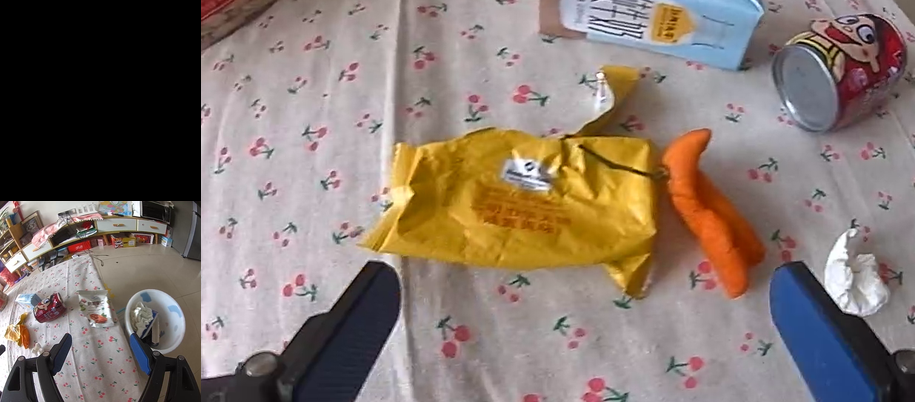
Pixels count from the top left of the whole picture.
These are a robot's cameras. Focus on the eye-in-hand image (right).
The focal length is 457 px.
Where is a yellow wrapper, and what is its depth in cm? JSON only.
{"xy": [522, 208], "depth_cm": 19.1}
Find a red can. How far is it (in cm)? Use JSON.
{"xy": [840, 78], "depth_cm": 20.1}
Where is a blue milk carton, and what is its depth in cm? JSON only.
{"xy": [648, 5], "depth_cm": 22.7}
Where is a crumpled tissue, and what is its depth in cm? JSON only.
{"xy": [855, 279], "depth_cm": 17.8}
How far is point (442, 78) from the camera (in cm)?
24.1
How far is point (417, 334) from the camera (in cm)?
16.8
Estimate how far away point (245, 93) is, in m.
0.226
